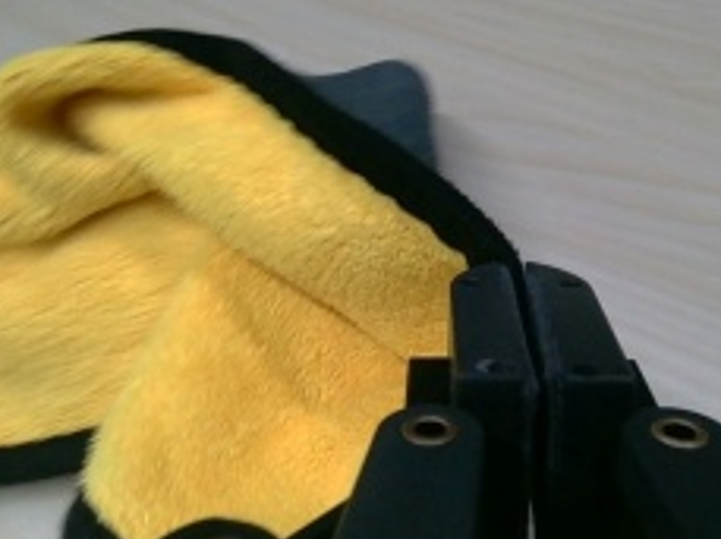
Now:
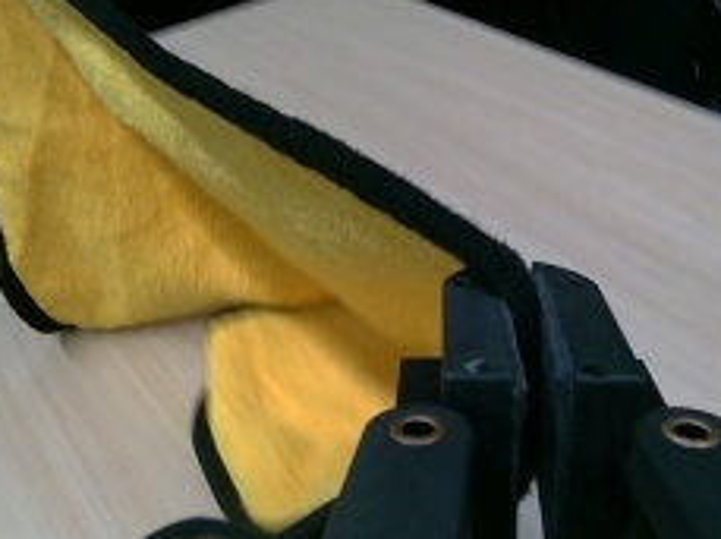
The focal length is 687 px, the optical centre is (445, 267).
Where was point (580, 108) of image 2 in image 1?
out of view
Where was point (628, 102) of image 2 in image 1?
out of view
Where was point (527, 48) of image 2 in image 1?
out of view
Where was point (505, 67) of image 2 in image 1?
out of view
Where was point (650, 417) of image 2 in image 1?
on the gripper
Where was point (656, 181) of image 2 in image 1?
out of view
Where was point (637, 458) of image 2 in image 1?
on the gripper
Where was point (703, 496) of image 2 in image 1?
on the gripper
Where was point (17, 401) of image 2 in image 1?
out of view
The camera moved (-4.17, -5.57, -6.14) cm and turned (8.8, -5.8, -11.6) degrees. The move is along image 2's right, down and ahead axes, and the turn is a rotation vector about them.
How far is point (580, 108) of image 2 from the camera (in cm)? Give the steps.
Match in image 1: out of view, so can't triangulate
Estimated depth ≈ 52.0 cm
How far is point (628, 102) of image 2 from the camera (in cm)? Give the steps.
Match in image 1: out of view, so can't triangulate
Estimated depth ≈ 52.4 cm
